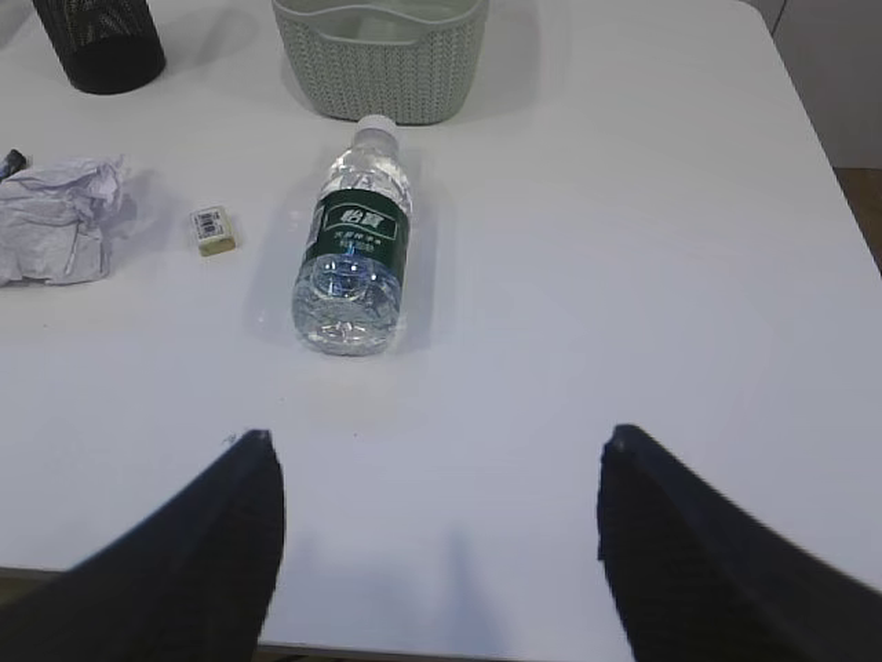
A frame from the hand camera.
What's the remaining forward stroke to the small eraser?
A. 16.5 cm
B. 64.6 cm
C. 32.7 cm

C. 32.7 cm

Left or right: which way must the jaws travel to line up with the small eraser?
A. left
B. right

A. left

